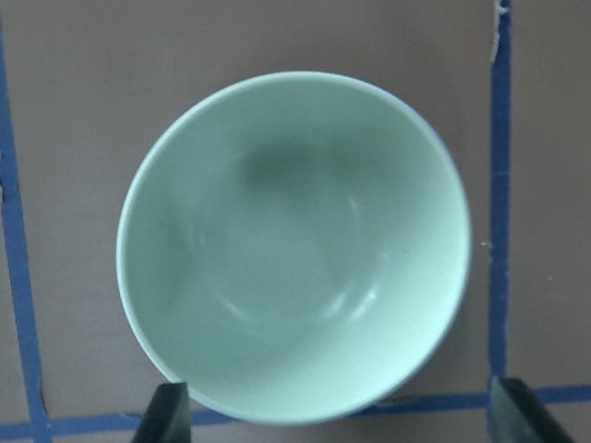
What depth does the camera see the spot at x=277, y=289 at?
28.9 centimeters.
Using depth, how far is the spot at x=88, y=375 from the spot at x=502, y=176?
23.4 centimeters.
Compute the depth of the spot at x=317, y=268 in camera coordinates.
28.9 centimeters.
Say the depth of the spot at x=36, y=259.
29.7 centimeters.
Depth estimate for the spot at x=88, y=375, please.
31.0 centimeters.
distance camera the spot at x=17, y=227
29.3 centimeters.
